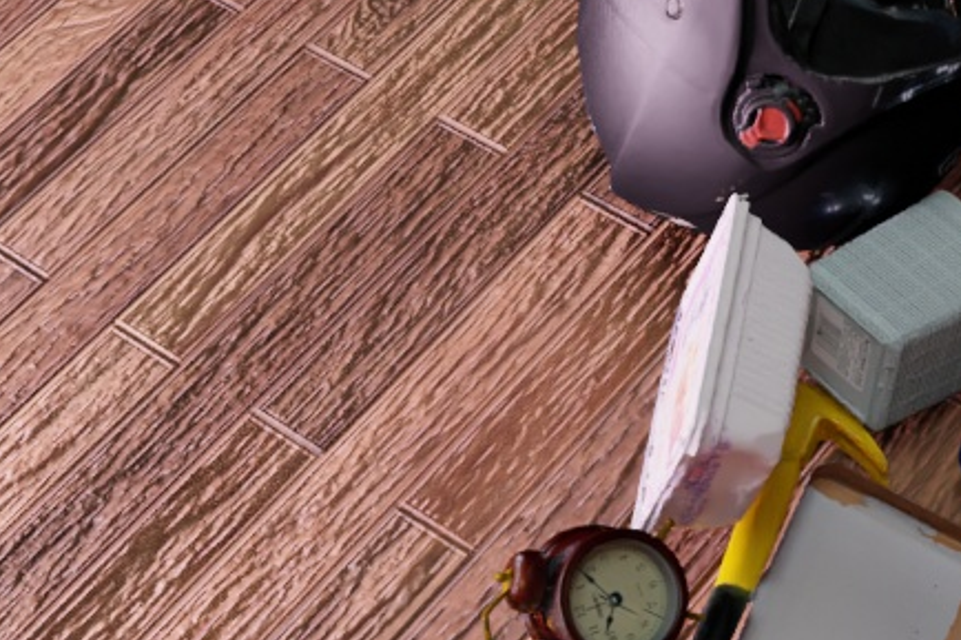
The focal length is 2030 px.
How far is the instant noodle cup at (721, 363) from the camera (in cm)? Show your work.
Opposite edges: (742, 196), (663, 529)
Real span ~ 19.1 cm
Apparent span = sqrt((742 - 663)**2 + (529 - 196)**2) = 342 px
Depth = focal length * real span / apparent span = 2030 * 19.1 / 342 = 113.4 cm
